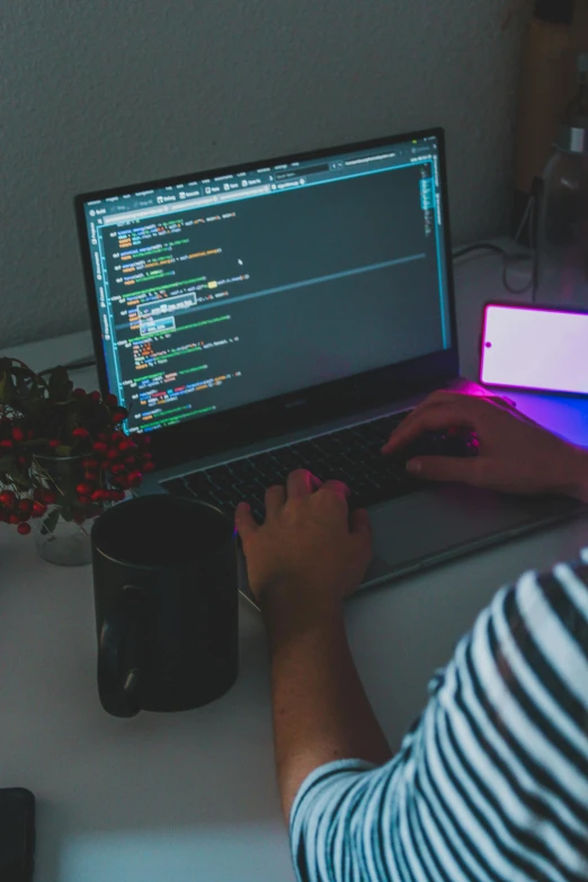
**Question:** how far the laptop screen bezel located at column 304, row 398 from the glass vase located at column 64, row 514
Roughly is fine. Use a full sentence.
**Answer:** The straight-line distance between the laptop screen bezel located at column 304, row 398 and the glass vase located at column 64, row 514 is 0.25 metres.

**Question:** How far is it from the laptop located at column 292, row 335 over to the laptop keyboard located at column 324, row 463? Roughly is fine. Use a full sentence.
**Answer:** The vector from the laptop located at column 292, row 335 to the laptop keyboard located at column 324, row 463 has a length of 0.11 metres.

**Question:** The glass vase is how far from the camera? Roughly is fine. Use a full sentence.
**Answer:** The scene depth at the glass vase is 1.01 metres.

